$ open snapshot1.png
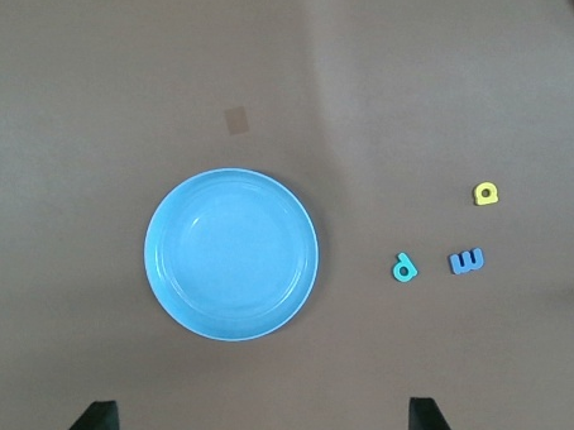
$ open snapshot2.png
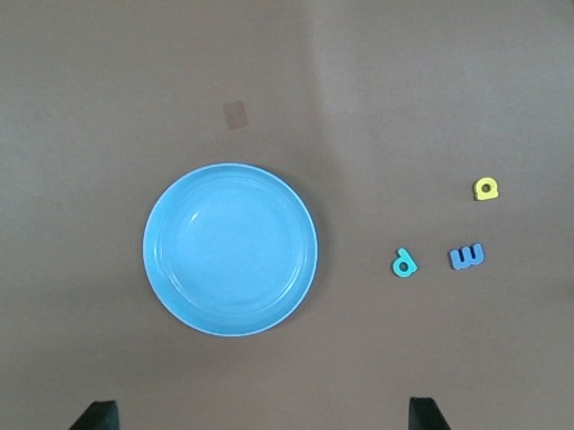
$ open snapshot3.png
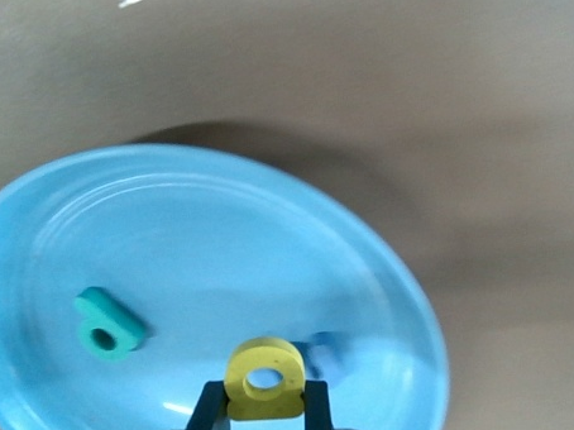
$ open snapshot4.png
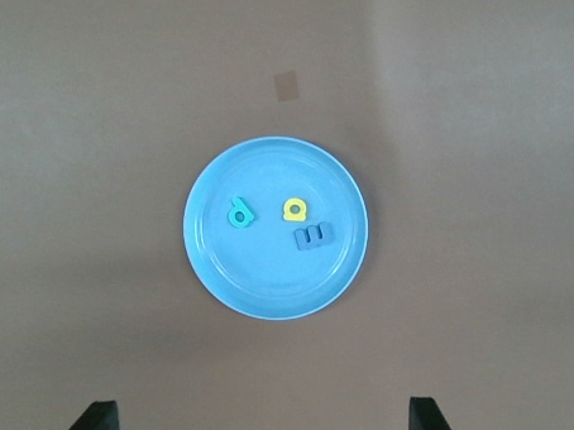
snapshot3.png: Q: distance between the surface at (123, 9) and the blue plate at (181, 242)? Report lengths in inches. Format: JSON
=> {"estimate_in": 3}
